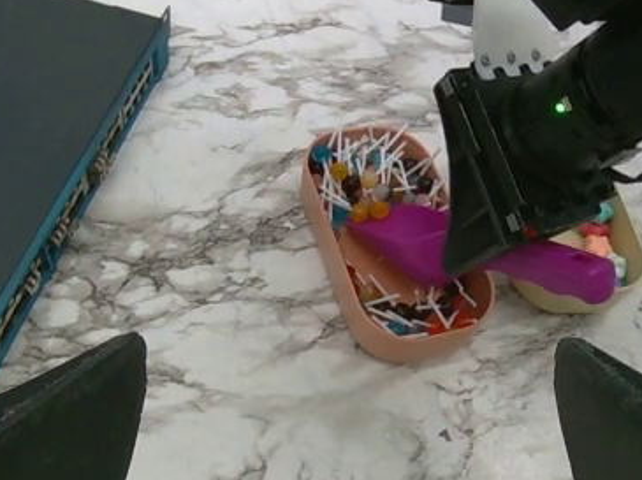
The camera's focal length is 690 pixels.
pixel [363, 312] depth value: 17.9 inches
pixel [241, 57] depth value: 25.2 inches
pixel [65, 299] depth value: 18.7 inches
